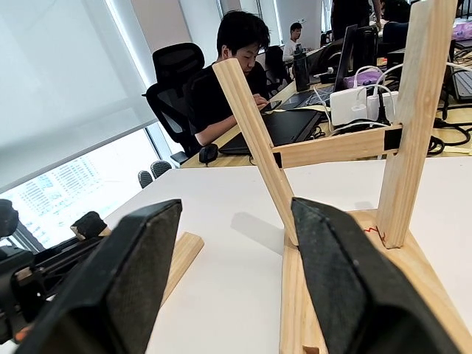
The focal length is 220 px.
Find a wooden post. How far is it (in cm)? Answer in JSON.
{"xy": [431, 18], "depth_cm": 15.7}
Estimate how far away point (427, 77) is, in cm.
17.2
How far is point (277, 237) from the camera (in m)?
0.324
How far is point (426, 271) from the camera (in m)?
0.203
